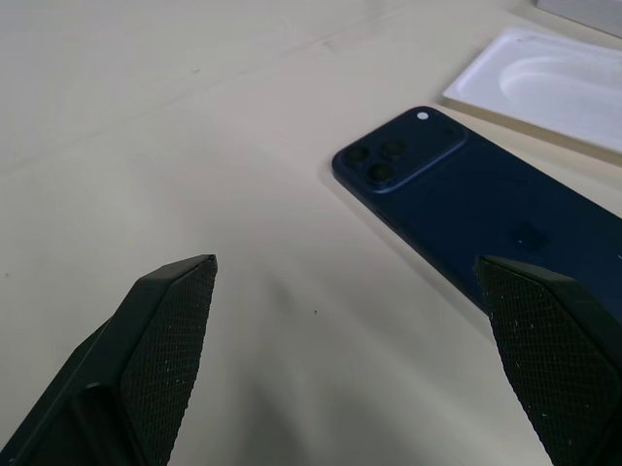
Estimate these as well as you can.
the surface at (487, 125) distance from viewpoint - 8.5 in
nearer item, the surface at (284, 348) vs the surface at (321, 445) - The surface at (321, 445)
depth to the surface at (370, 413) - 5.1 in
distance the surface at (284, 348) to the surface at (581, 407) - 4.2 in
